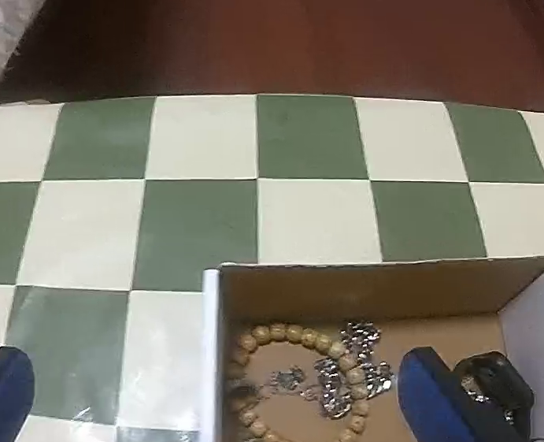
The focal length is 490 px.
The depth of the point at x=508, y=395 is 23.1 cm.
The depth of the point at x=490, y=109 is 37.4 cm.
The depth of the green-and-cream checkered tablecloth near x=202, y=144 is 33.9 cm.
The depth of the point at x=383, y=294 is 24.4 cm.
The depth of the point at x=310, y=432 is 24.3 cm.
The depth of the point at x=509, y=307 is 26.7 cm.
